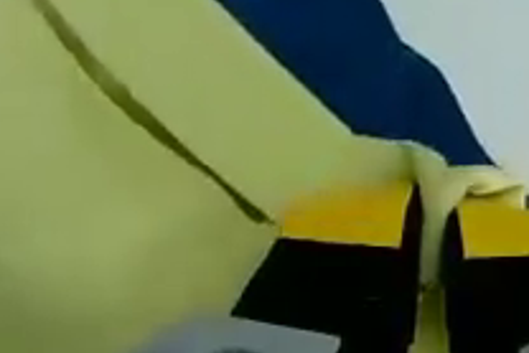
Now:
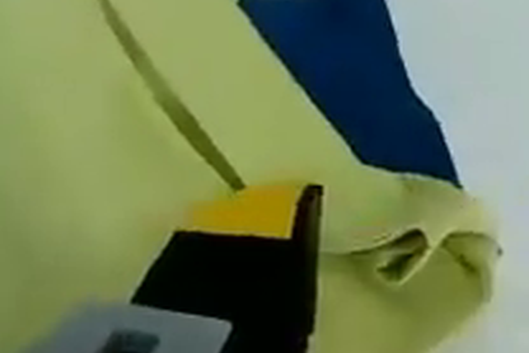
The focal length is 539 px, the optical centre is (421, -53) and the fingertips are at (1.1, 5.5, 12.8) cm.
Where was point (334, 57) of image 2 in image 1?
[308, 19]
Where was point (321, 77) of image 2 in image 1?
[296, 43]
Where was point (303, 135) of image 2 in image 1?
[295, 111]
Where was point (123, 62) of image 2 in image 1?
[68, 62]
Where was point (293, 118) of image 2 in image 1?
[279, 92]
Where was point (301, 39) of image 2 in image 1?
[268, 4]
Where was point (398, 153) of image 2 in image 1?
[395, 117]
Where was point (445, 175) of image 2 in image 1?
[450, 136]
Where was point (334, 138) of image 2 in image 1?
[322, 112]
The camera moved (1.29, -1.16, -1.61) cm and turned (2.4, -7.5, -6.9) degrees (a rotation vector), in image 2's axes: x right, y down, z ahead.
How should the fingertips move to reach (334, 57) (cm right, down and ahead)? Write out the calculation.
Match in image 1: (308, 19)
Lens distortion: small
Corrected for the turn = (308, 19) rotated by (-2.4, 7.5, 6.9) degrees = (370, 31)
Disparity in x = 370 - 334 = 36 px
Pixels from centre = 370 - 421 = -51 px
Depth = (focal length * move right - pixels from centre * move ahead) / disparity = (539 * 1.29 - (-51) * (-1.61)) / 36 = (695.31 - 82.11) / 36 = 613.2 / 36 = 17.0 cm
Right of the camera = (x - centre x) * depth / focal length = (334 - 421) * 17.0 / 539 = -2.7 cm
Down from the camera = (y - centre y) * depth / focal length = (57 - (-53)) * 17.0 / 539 = 3.5 cm
From the fingertips = (right, down, depth) - fingertips = (-2.7, 3.5, 17.0) - (1.1, 5.5, 12.8) = (-3.8, -2.0, 4.2) cm
Between the fingers? no
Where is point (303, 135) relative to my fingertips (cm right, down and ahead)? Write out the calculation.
Match in image 1: (295, 111)
Lens distortion: large, but it mostly cancels out here
Corrected for the turn = (295, 111) rotated by (-2.4, 7.5, 6.9) degrees = (347, 120)
Disparity in x = 347 - 303 = 44 px
Pixels from centre = 347 - 421 = -74 px
Depth = (focal length * move right - pixels from centre * move ahead) / disparity = (539 * 1.29 - (-74) * (-1.61)) / 44 = (695.31 - 119.14) / 44 = 576.17 / 44 = 13.1 cm
Right of the camera: about -3.1 cm
Down from the camera: about 4.9 cm
From the fingertips = (right, down, depth) - fingertips = (-3.1, 4.9, 13.1) - (1.1, 5.5, 12.8) = (-4.2, -0.6, 0.3) cm
Between the fingers? maybe
